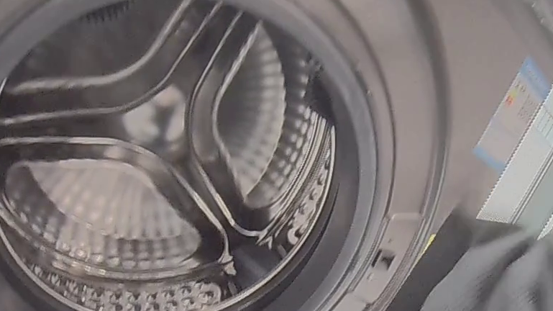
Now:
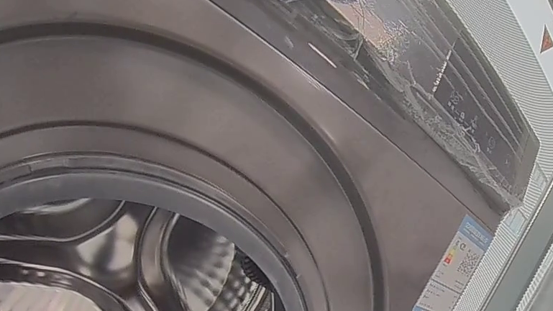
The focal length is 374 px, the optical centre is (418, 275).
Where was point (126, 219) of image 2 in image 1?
[174, 89]
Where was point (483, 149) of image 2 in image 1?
out of view
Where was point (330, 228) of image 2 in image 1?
[399, 47]
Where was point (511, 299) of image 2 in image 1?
[550, 201]
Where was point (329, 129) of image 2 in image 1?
out of view
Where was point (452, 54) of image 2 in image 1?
out of view
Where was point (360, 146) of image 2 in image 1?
out of view
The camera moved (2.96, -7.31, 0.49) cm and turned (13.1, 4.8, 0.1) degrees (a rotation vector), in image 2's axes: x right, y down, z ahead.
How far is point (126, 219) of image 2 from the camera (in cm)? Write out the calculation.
Same point in image 1: (174, 89)
Lens distortion: too large to triangulate
Depth ≈ 39.1 cm
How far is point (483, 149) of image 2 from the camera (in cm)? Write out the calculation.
Same point in image 1: out of view, so can't triangulate
Depth ≈ 33.0 cm
